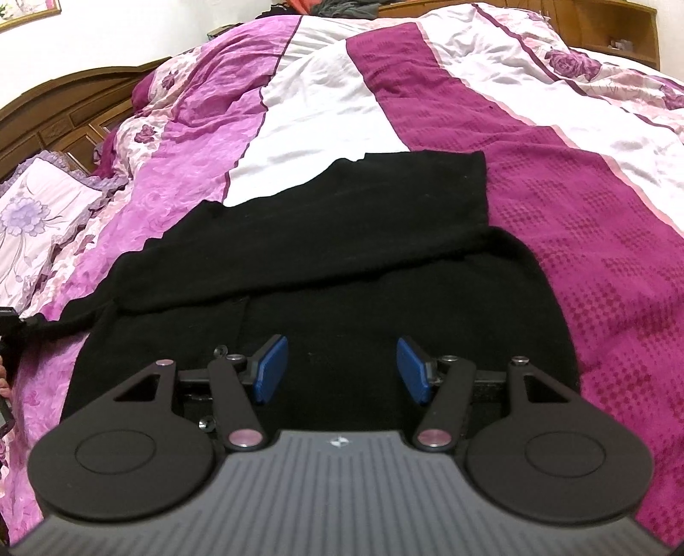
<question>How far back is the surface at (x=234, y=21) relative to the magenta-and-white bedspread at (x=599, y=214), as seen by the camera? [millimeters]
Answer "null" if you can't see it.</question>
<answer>About 1875 millimeters further away.</answer>
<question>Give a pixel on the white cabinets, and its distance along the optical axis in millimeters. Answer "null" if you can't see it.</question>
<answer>null</answer>
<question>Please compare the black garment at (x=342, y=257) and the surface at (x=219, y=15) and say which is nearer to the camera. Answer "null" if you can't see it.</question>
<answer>The black garment at (x=342, y=257), by the look of it.</answer>
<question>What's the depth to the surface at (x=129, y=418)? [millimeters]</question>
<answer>54 millimeters.</answer>
